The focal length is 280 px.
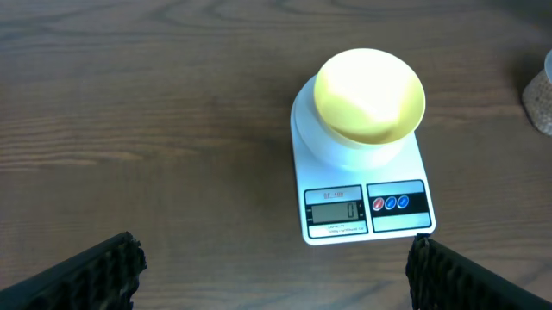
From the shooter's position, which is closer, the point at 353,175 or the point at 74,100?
the point at 353,175

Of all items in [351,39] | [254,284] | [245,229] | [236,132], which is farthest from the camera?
[351,39]

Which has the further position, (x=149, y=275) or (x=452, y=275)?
(x=149, y=275)

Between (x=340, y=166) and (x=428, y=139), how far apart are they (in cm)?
13.6

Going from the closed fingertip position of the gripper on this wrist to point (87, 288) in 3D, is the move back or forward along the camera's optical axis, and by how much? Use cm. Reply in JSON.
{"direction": "back", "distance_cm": 2.4}

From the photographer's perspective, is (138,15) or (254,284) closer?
(254,284)

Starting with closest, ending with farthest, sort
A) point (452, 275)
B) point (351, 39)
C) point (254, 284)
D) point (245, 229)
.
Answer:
point (452, 275)
point (254, 284)
point (245, 229)
point (351, 39)

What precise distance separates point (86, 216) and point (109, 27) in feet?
0.995

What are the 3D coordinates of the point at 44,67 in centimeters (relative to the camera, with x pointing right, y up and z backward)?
(-35.8, 13.4, -42.4)

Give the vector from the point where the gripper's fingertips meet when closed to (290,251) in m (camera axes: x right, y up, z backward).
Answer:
(0.014, -0.078, -0.228)

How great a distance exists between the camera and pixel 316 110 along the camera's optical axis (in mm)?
296

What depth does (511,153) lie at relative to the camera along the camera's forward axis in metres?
0.359

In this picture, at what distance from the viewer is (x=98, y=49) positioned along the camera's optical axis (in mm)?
433

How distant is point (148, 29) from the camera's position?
44.5cm

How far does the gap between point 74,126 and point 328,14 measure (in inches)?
16.27

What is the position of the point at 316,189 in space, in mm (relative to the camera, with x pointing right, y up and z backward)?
(43, -41, -326)

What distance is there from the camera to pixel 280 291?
30.9cm

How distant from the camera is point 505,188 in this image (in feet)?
1.128

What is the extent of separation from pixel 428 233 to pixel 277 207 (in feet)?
0.572

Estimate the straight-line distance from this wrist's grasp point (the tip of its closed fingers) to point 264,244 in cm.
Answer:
24.3

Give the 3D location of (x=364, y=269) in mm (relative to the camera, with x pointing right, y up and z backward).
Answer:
(97, -129, -315)

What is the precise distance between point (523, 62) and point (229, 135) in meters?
0.441

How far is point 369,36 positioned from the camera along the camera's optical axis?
16.97 inches

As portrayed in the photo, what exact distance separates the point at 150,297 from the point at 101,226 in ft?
0.347

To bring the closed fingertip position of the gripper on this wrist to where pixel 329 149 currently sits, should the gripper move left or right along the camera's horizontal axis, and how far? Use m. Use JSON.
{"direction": "right", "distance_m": 0.059}

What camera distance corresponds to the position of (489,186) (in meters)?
0.345

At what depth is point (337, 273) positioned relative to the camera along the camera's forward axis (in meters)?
0.314
